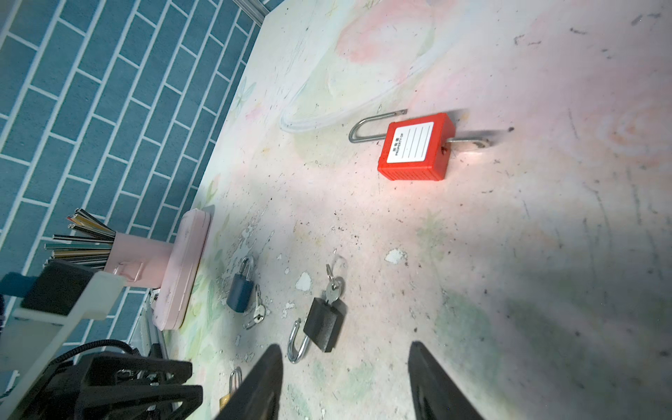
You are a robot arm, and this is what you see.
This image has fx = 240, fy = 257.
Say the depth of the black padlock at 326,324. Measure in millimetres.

185 millimetres

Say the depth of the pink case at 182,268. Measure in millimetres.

414 millimetres

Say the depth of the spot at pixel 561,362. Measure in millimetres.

106 millimetres

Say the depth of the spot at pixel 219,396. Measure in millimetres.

278 millimetres

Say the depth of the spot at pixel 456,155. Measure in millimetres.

165 millimetres

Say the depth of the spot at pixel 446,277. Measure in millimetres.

148 millimetres

